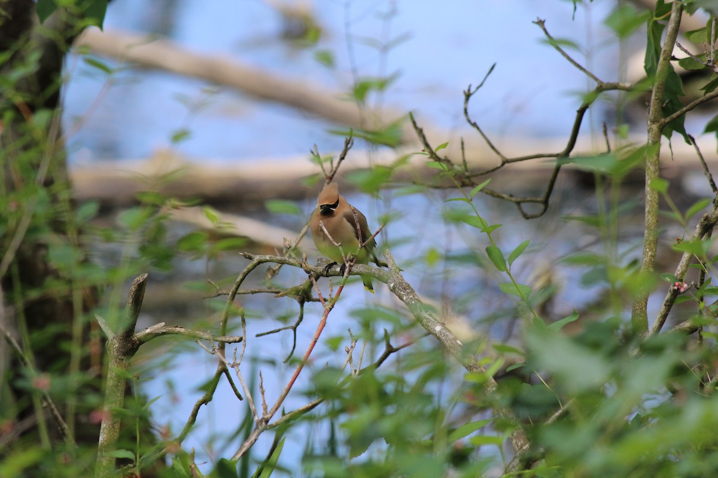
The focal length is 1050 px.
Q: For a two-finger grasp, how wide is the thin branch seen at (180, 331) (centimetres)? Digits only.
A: 1.1
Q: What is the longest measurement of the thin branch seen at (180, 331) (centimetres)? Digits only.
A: 14.1
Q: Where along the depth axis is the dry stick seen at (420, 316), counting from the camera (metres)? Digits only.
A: 1.457
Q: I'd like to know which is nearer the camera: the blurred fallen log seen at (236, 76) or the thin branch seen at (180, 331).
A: thin branch
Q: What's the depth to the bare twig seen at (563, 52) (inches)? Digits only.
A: 60.3
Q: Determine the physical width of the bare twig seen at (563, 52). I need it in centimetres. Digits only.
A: 0.7
